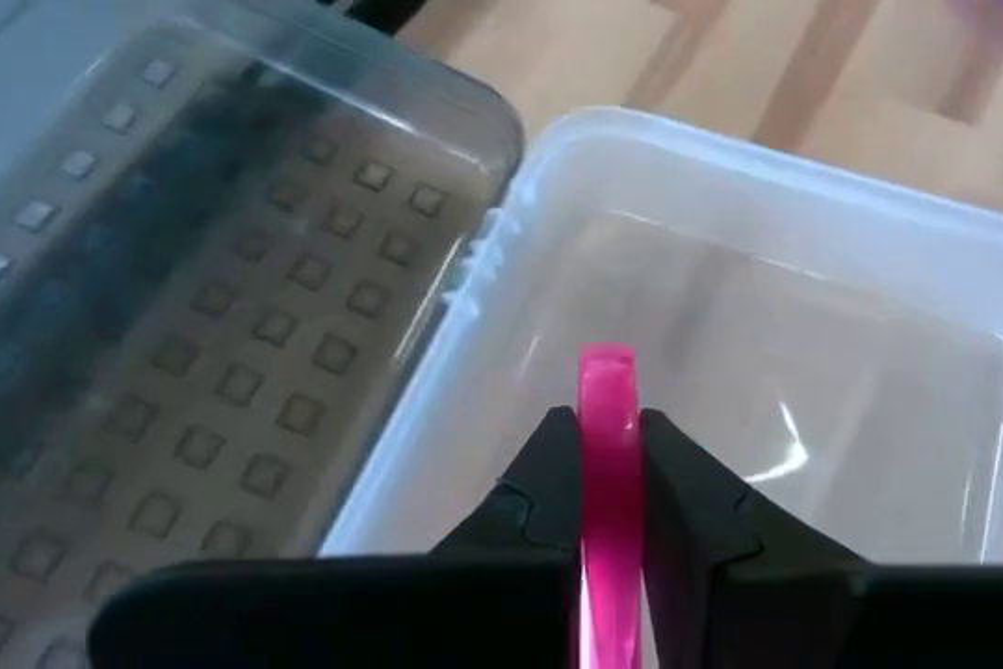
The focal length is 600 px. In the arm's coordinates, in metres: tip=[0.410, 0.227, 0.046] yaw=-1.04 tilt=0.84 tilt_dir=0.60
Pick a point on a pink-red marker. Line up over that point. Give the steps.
Pink-red marker: pixel (608, 474)
Spot straight below the gripper: (620, 445)
Offset right in the picture ≈ -0.002 m
Offset up in the picture ≈ -0.009 m
Picture right, in the arm's axes = (cos(yaw), sin(yaw)) = (cos(-1.04), sin(-1.04)) = (0.506, -0.862)
Picture up, in the arm's axes = (-sin(yaw), cos(yaw)) = (0.862, 0.506)
Move = offset right × picture right + offset up × picture up = -0.002 × (0.506, -0.862) + (-0.009) × (0.862, 0.506) = (-0.009, -0.003) m
Goal = tip + move = (0.410, 0.227) + (-0.009, -0.003) = (0.401, 0.224) m
Distance to move = √((-0.009)² + (-0.003)²) = 0.009 m
Lined up before moving (within 0.02 m)? 0.009 < 0.02, so yes
